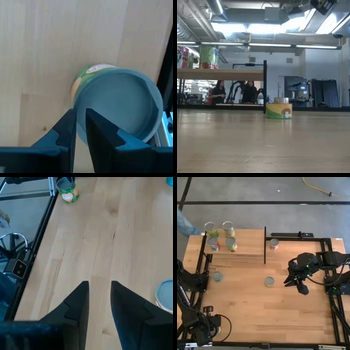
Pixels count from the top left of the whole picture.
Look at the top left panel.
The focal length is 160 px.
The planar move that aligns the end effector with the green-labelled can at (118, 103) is three centimetres right and zero centimetres up.
